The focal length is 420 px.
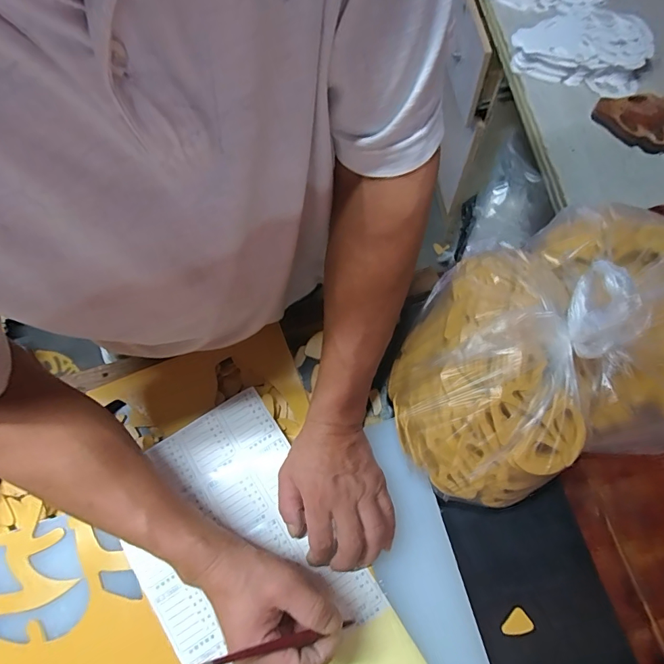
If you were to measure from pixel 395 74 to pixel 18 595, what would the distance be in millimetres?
576

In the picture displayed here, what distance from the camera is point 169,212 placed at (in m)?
0.270

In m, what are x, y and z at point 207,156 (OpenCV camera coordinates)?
(-0.069, -0.096, 0.255)

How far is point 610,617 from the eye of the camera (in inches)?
15.04

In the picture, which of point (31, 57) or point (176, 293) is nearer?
point (31, 57)

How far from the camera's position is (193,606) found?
15.72 inches

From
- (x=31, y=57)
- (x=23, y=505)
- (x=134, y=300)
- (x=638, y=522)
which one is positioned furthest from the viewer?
(x=23, y=505)

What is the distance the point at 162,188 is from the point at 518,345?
1.026ft

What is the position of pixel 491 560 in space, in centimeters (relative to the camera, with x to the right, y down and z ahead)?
(17.9, 25.6, 42.4)

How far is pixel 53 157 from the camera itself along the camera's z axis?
0.220 metres

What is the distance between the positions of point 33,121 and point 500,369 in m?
0.367

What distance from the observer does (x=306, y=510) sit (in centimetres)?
38.6

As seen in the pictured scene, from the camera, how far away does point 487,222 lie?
1154mm

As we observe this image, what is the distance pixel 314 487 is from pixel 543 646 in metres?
0.289

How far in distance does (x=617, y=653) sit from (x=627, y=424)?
23.4 cm

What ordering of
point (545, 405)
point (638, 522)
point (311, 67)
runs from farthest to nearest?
point (638, 522), point (545, 405), point (311, 67)

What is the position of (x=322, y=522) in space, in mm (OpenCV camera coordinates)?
(-8, 182, 375)

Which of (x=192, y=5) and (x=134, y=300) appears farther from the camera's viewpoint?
(x=134, y=300)

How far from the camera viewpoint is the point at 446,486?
0.400m

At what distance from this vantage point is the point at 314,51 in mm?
239

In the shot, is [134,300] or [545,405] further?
[545,405]

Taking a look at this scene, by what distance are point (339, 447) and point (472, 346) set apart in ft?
0.538

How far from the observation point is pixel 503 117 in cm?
108.9
